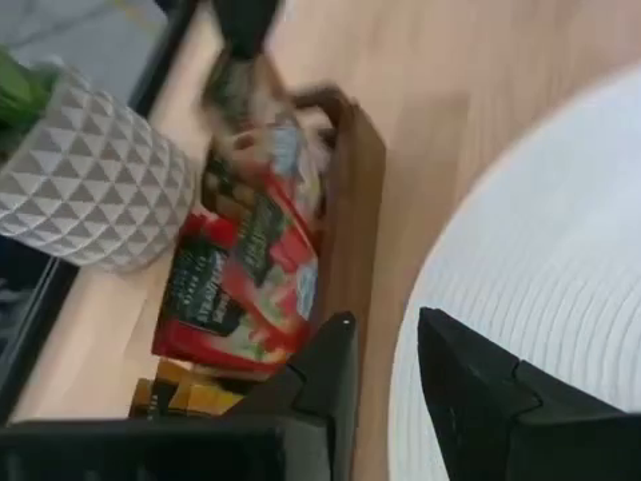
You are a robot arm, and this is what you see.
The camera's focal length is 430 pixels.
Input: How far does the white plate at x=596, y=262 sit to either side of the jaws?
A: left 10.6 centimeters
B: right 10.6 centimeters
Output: B
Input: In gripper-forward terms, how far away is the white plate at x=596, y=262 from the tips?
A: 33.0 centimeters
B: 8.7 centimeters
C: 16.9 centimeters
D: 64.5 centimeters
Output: B
